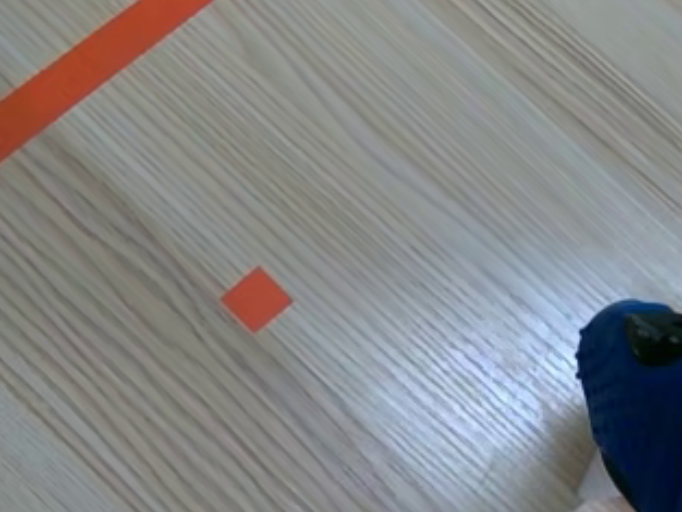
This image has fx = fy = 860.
point column 103, row 452 camera distance:
29.4 cm
point column 574, row 232 camera depth:
35.5 cm
depth of point column 652, row 356:
9.9 cm
point column 528, row 510 camera distance:
31.0 cm
real distance point column 661, row 362 to point column 103, row 452:
23.7 cm
